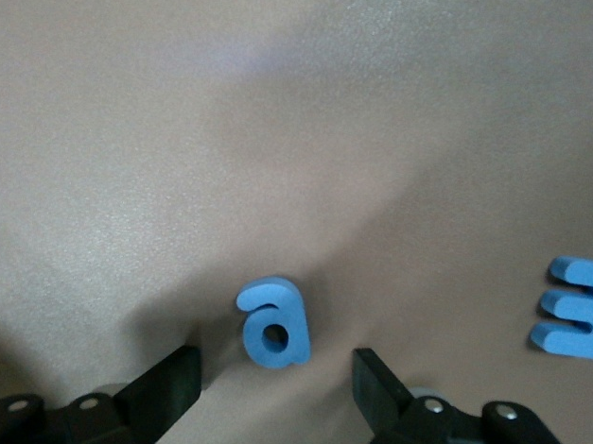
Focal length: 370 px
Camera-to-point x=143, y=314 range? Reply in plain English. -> 13.8 cm.
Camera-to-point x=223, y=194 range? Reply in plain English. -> 13.1 cm.
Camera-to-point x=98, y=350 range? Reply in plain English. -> 14.1 cm.
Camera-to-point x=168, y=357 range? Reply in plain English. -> 13.7 cm.
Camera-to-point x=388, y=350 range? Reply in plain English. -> 14.1 cm.
